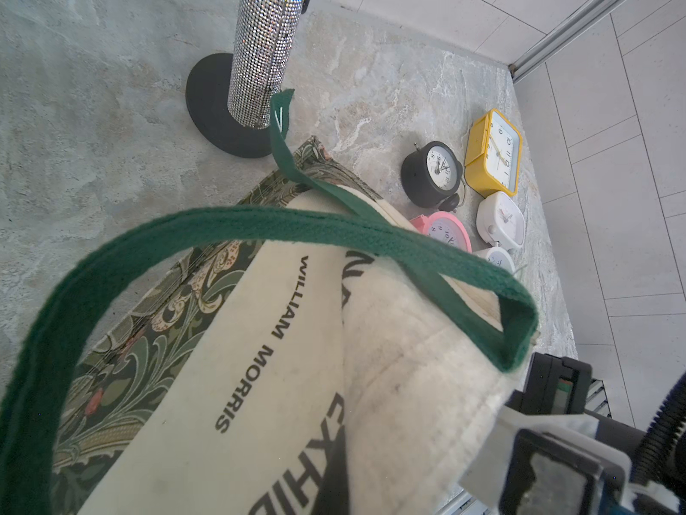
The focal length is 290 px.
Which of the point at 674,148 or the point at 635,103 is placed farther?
the point at 635,103

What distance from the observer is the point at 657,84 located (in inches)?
19.79

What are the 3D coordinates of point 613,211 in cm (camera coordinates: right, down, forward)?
(56.0, -8.9, 56.7)

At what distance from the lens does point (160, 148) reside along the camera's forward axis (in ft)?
1.00

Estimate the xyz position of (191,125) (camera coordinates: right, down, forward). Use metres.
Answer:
(-0.163, -0.133, 0.323)

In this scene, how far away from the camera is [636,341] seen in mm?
547

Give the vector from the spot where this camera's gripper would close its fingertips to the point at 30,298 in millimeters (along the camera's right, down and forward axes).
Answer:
(-257, -23, 150)

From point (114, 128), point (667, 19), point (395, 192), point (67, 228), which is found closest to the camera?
point (67, 228)

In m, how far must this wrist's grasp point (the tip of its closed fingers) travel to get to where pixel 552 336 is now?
0.66

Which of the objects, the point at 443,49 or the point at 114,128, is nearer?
the point at 114,128

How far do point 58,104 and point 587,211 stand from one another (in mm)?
858

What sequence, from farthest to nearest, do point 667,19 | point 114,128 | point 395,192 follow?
point 667,19, point 395,192, point 114,128

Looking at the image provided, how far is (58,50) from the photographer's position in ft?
0.93

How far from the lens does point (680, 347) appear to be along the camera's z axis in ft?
1.63

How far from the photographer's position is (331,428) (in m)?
0.07

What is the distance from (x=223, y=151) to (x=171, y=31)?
0.13m

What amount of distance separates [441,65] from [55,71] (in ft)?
1.84

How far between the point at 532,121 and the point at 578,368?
2.376 feet

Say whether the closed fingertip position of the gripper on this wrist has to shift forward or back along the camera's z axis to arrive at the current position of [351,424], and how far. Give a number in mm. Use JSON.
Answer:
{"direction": "back", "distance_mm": 24}

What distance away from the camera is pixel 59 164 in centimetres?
26.7

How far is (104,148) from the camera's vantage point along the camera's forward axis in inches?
11.18

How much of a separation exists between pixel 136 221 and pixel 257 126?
0.14m

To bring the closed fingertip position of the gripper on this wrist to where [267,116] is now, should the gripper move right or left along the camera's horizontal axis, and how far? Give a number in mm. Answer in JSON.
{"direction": "left", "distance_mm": 69}

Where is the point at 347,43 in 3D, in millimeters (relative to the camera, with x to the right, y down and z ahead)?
(7, -302, 447)

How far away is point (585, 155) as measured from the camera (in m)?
0.60

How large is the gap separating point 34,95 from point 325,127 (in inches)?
11.03

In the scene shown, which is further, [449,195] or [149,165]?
[449,195]
